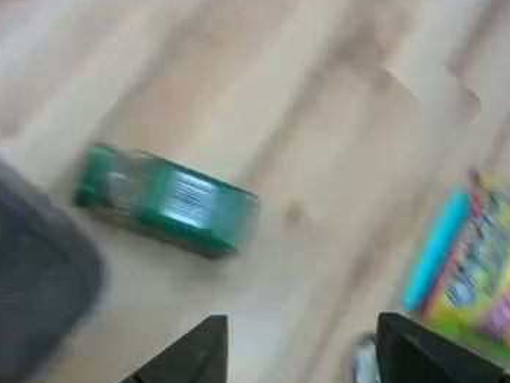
> Would the green can @ (168, 198) be in the half of this photo touching the neighbouring image if the neighbour went on the right?
No
> Suppose another picture is butted against this photo's right edge. Is the green can @ (168, 198) nearer that shared border than the opposite edge?
No
